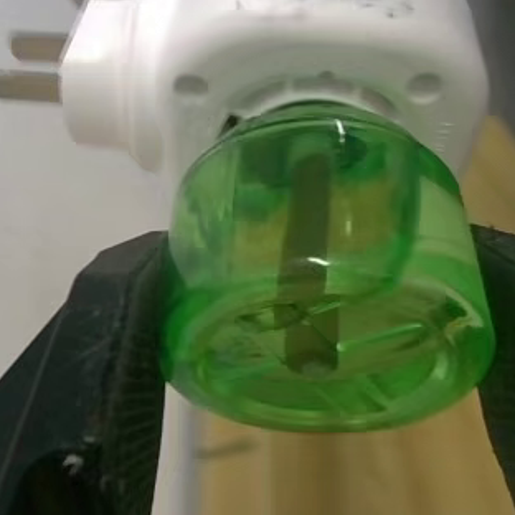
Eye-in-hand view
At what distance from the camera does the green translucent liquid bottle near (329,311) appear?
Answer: 7.5 centimetres.
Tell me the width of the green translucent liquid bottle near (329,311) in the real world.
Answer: 3.8 centimetres.
